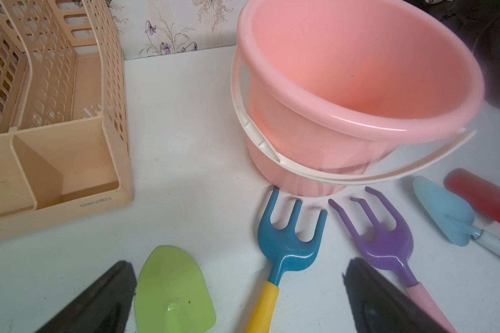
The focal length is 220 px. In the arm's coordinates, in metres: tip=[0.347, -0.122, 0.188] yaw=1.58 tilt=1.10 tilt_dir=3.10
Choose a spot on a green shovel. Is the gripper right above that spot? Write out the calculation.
Green shovel: at (172, 293)
Spot straight below the gripper: (227, 298)
Error right in the picture ~ -0.058 m
Error up in the picture ~ 0.004 m
Picture right, in the arm's axes = (cos(yaw), sin(yaw)) = (cos(1.58), sin(1.58)) = (-0.009, 1.000)
Picture up, in the arm's axes = (-sin(yaw), cos(yaw)) = (-1.000, -0.009)
Move = error right * picture right + error up * picture up = -0.058 * (-0.009, 1.000) + 0.004 * (-1.000, -0.009) = (-0.003, -0.058) m
Target = tip + move = (0.347, -0.122) + (-0.003, -0.058) = (0.344, -0.180) m
Distance to move = sqrt((-0.003)**2 + (-0.058)**2) = 0.058 m
Lined up (within 0.02 m)? 0.058 >= 0.02, so no
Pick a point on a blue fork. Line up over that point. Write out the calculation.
Blue fork: at (288, 242)
Spot straight below the gripper: (227, 298)
Error right in the picture ~ 0.067 m
Error up in the picture ~ 0.048 m
Picture right, in the arm's axes = (cos(yaw), sin(yaw)) = (cos(1.58), sin(1.58)) = (-0.009, 1.000)
Picture up, in the arm's axes = (-sin(yaw), cos(yaw)) = (-1.000, -0.009)
Move = error right * picture right + error up * picture up = 0.067 * (-0.009, 1.000) + 0.048 * (-1.000, -0.009) = (-0.049, 0.067) m
Target = tip + move = (0.347, -0.122) + (-0.049, 0.067) = (0.298, -0.055) m
Distance to move = sqrt((-0.049)**2 + 0.067**2) = 0.083 m
Already lined up (within 0.02 m)? 0.083 >= 0.02, so no
